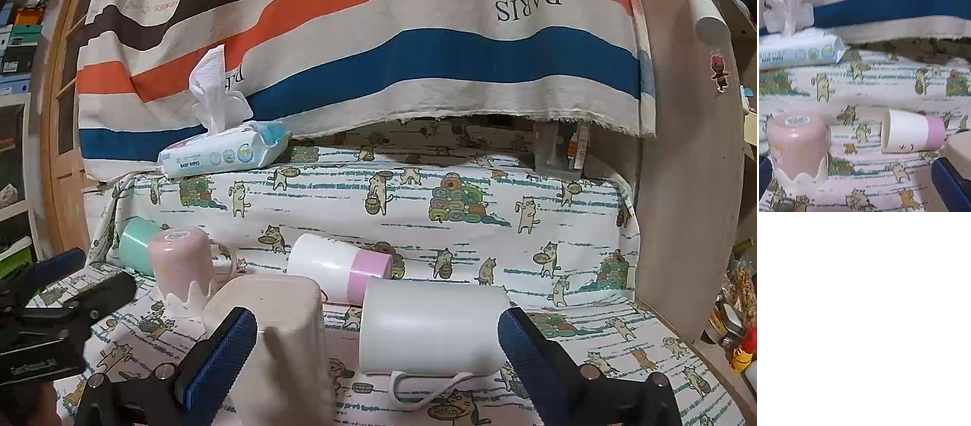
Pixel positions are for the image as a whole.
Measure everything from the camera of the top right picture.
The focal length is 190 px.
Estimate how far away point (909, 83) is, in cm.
36.2
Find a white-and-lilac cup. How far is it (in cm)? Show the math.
Position in the image: (913, 135)
Endpoints: (912, 152), (913, 112)
Span in the image = √((913 - 912)² + (152 - 112)²) = 40 px
Actual span ≈ 6.9 cm
Depth = focal length · actual span / span in the image = 190 · 6.9 / 40 = 32.8 cm
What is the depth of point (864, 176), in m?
0.271
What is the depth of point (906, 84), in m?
0.362
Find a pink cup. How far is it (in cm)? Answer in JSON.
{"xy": [799, 146], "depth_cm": 21.6}
